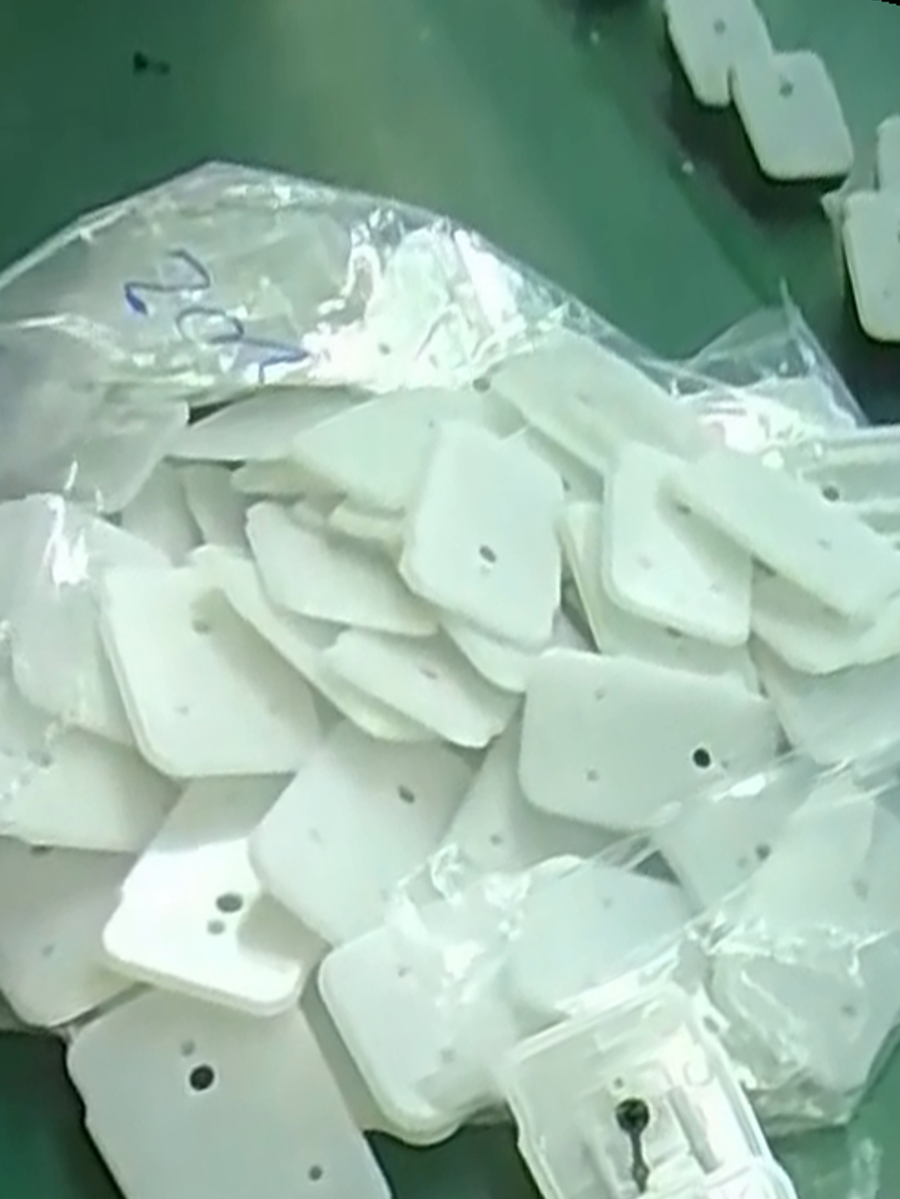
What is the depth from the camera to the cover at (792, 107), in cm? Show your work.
Edges: (794, 51), (794, 181)
Actual size parallel to the image plane ≈ 5.4 cm
Size in the image = 181 - 51 = 130 px
Focal length ≈ 1440 px
Depth = focal length · actual size / size in the image = 1440 · 5.4 / 130 = 59.8 cm
